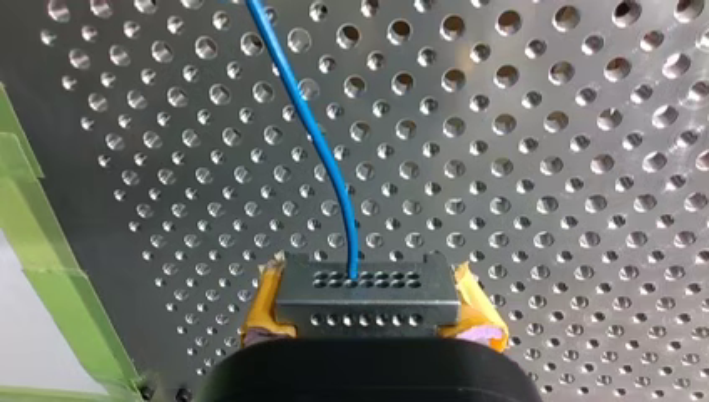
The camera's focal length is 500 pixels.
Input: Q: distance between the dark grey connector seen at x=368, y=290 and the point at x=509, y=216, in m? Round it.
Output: ~0.14 m.
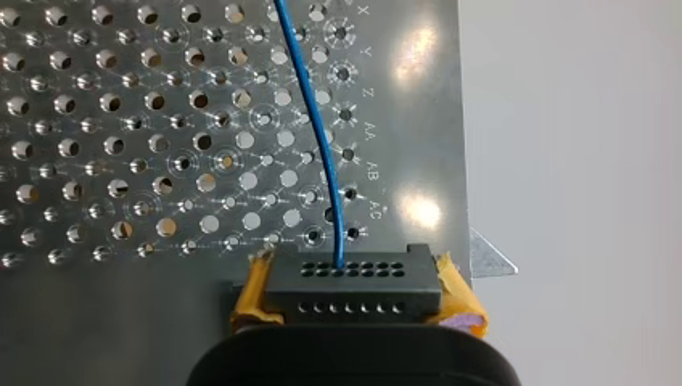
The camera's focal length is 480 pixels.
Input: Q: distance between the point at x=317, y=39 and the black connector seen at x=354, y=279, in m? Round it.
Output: ~0.16 m.
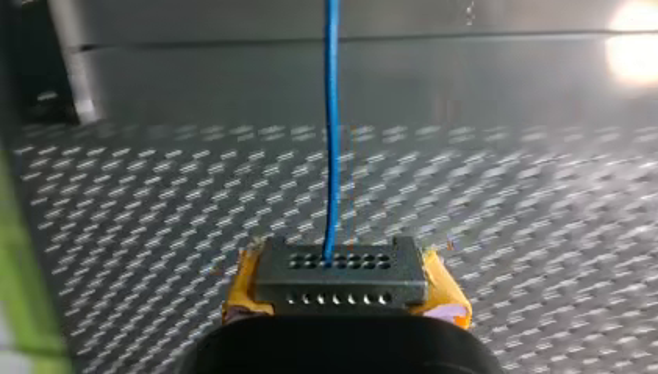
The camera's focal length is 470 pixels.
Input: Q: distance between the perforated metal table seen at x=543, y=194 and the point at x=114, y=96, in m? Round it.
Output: ~0.28 m.
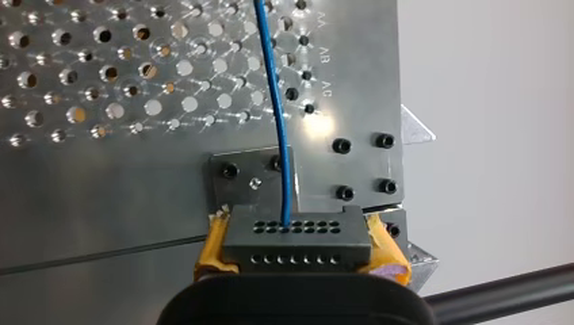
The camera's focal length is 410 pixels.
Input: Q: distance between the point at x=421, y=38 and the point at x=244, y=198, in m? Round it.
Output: ~0.16 m.
